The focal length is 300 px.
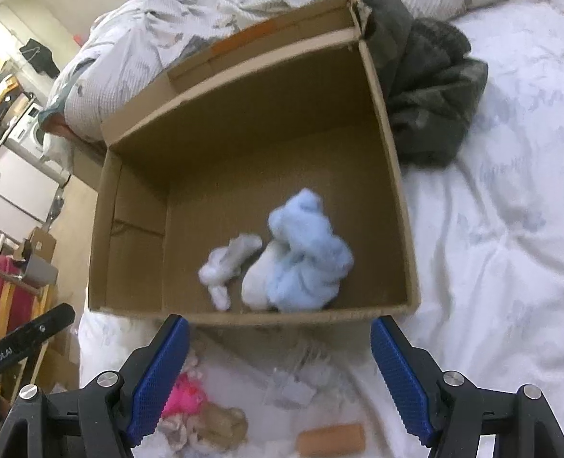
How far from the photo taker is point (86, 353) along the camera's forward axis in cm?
33.4

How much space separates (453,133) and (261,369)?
0.28 metres

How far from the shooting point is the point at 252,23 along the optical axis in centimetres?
48.4

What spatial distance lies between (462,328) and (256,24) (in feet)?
1.34

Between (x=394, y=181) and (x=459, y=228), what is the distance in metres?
0.12

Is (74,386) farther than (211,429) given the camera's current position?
Yes

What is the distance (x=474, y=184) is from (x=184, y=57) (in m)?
0.46

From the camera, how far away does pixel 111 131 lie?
0.973ft

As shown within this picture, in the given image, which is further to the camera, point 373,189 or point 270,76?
point 373,189

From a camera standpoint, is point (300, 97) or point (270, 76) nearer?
point (270, 76)

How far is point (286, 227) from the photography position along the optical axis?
0.688ft

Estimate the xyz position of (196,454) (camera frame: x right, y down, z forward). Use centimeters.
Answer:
(-8.1, 21.0, 21.0)

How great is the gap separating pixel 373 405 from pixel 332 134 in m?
0.25

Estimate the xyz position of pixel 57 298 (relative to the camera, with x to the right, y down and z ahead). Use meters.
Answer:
(-1.387, 0.412, 1.401)

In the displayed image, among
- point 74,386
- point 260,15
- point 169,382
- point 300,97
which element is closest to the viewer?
point 169,382

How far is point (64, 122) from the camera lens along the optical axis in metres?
0.50

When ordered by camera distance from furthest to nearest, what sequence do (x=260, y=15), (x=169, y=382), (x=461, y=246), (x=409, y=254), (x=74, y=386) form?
1. (x=74, y=386)
2. (x=260, y=15)
3. (x=461, y=246)
4. (x=409, y=254)
5. (x=169, y=382)

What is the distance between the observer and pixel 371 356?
20.4 cm

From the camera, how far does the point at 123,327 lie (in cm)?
33.0

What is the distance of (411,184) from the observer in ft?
0.86

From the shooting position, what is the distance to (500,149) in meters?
0.23

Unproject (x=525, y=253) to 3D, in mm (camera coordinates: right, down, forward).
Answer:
(198, 17, 180)

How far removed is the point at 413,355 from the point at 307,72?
8.19 inches
